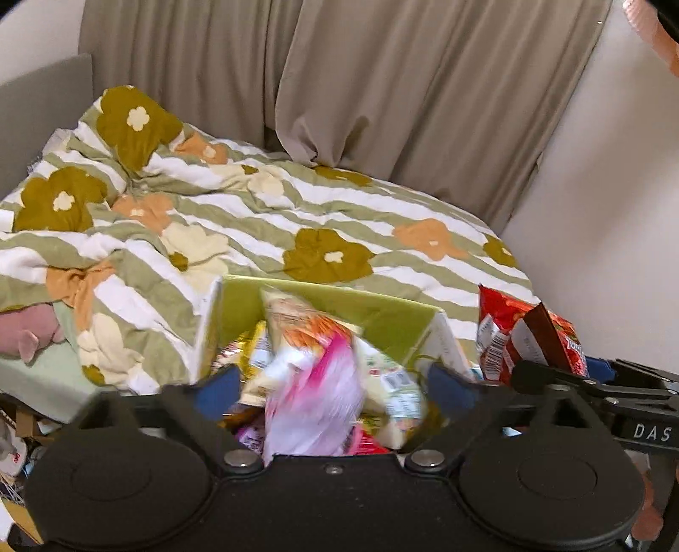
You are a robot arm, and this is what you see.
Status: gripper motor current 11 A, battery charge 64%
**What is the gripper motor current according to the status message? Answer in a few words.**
11 A

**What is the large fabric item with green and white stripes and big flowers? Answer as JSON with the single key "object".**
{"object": "bed cover"}

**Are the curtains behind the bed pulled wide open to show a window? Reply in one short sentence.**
No, the curtains are hanging closed.

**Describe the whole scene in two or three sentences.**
A bedroom is seen from a camera above a black gripper, with an open box of colorful snack packets in front of it. Behind the box is a bed with a striped, flowered cover, and beige-brown curtains hang behind the bed. At the right, a red packet is next to another black device, near a pale wall.

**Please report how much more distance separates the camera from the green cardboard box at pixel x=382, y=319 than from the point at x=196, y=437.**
~28.3 cm

